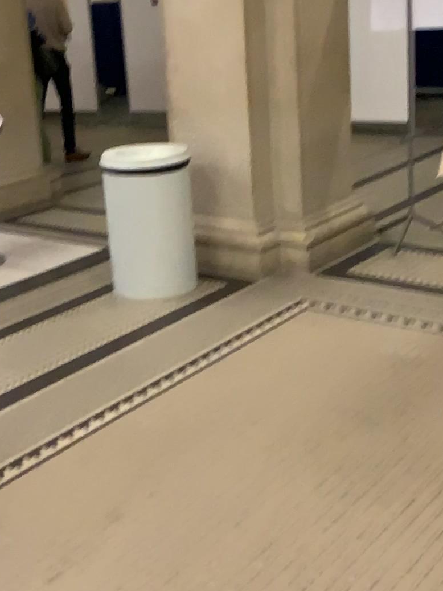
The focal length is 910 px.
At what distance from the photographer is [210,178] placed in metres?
4.93

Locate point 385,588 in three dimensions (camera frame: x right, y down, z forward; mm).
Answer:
(408, 731, 2406)

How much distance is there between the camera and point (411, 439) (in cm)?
313

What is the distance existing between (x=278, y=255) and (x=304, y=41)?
1131 millimetres

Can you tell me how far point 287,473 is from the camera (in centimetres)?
295

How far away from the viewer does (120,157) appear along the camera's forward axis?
451 cm

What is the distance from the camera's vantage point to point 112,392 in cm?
359

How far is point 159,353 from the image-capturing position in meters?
3.94

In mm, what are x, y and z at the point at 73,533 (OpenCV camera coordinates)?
(-429, 686, 2687)

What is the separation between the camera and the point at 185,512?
2771 mm

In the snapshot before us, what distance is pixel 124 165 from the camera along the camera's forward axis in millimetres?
4445

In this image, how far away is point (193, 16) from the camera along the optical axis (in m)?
4.62

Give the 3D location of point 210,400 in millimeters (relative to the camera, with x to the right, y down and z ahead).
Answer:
(-43, 392, 3476)

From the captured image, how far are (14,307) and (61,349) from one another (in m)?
0.71

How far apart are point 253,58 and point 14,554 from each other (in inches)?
113
